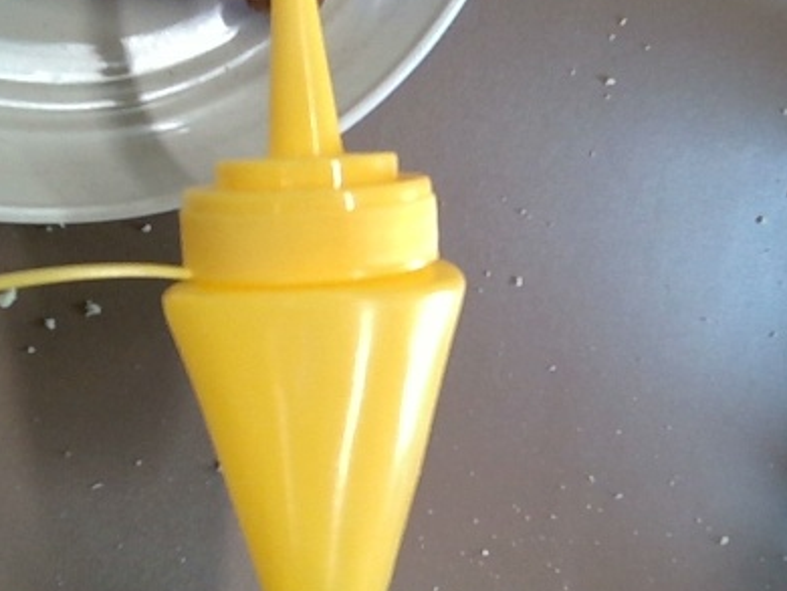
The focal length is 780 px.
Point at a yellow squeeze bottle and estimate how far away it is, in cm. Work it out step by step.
Location: (311, 321)
Edges: (186, 368), (430, 425)
Size in the image = sqrt((430 - 186)^2 + (425 - 368)^2) = 251 px
Real size: about 3.6 cm
Distance = focal length * real size / size in the image = 780 * 3.6 / 251 = 11.2 cm
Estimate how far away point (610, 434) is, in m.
0.316
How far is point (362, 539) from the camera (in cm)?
11.5
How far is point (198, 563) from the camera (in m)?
0.231
